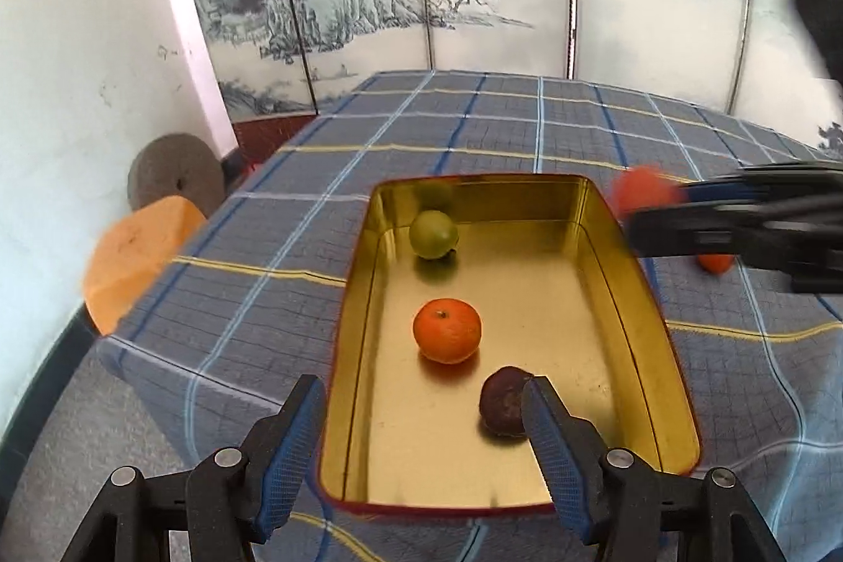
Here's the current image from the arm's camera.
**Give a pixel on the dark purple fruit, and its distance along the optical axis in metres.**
(503, 400), 0.188 metres

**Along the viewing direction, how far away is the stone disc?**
The stone disc sits about 1.291 metres away.

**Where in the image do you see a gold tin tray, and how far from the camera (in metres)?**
(545, 296), 0.265 metres

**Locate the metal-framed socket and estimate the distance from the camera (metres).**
I can't tell, because I don't see any metal-framed socket.

